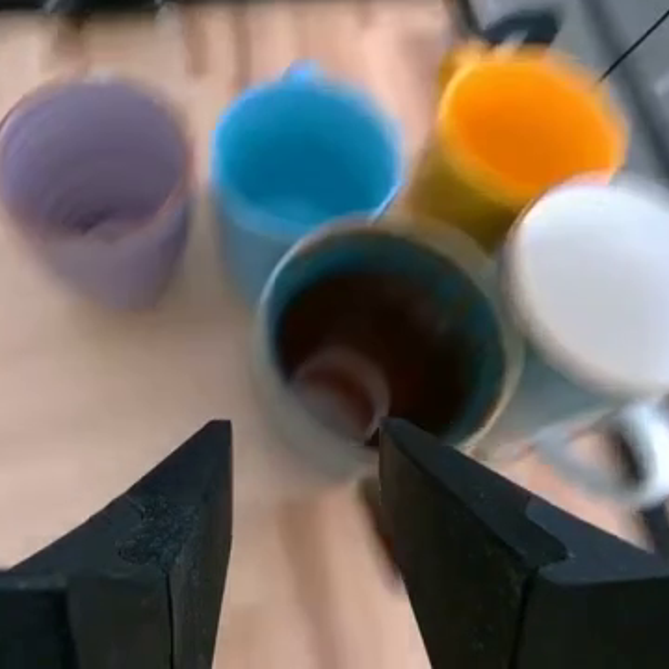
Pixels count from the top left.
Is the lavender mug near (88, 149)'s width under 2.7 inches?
nope
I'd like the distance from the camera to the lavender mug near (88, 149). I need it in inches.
about 11.6 inches
